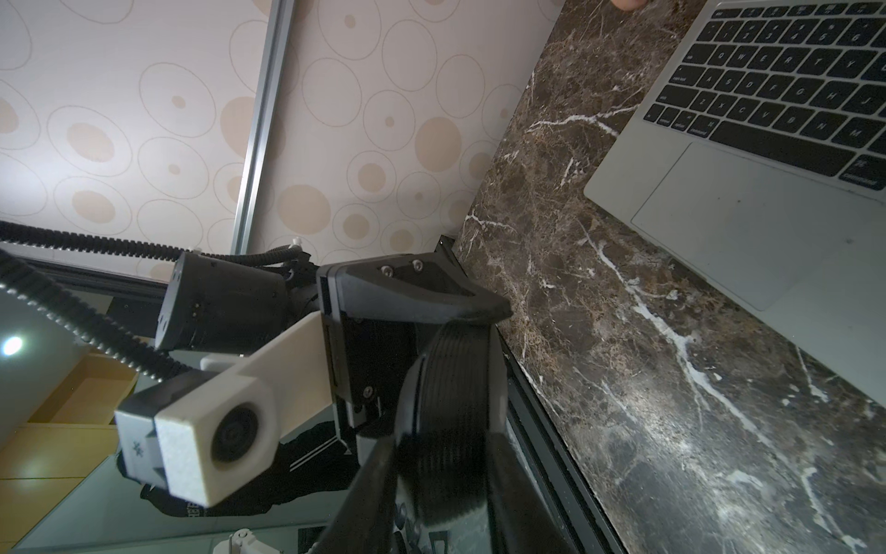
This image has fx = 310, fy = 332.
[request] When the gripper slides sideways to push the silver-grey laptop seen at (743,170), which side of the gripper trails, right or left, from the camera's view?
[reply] left
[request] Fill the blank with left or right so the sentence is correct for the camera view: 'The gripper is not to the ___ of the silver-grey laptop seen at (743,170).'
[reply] right
